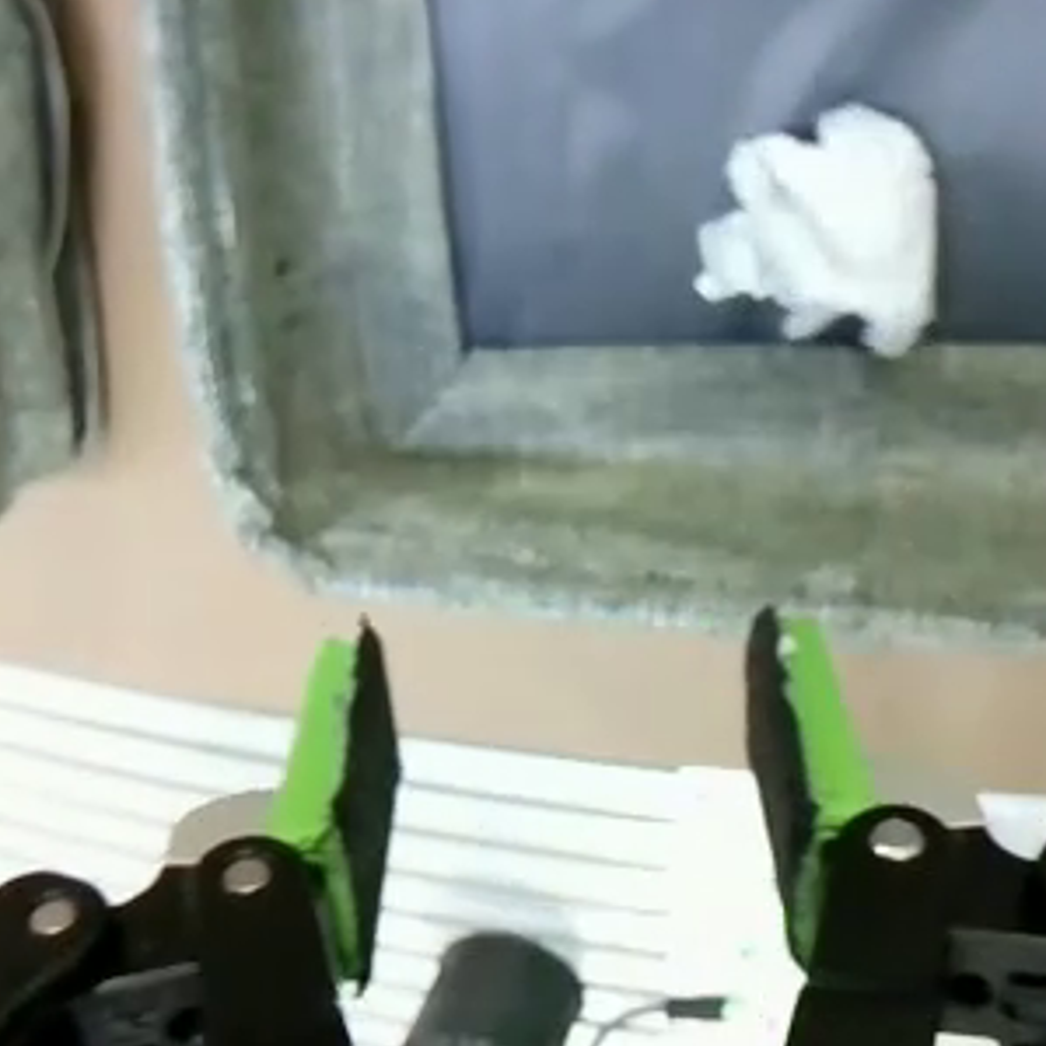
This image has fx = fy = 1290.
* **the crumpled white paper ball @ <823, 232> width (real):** 5.0 centimetres
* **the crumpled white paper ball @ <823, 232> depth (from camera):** 28.0 centimetres
